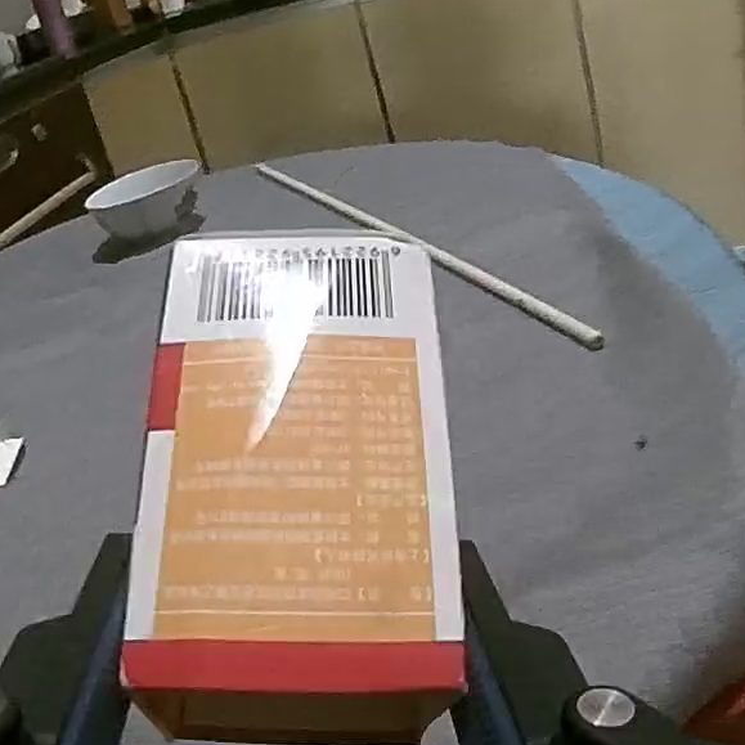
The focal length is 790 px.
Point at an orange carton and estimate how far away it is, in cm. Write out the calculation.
Location: (299, 541)
Edge pixels: (140, 488), (452, 488)
Size in the image = 452 - 140 = 312 px
Physical size ≈ 4.4 cm
Distance = focal length × physical size / size in the image = 790 × 4.4 / 312 = 11.1 cm
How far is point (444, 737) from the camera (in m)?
0.226
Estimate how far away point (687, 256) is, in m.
0.436
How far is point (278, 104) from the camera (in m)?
1.619
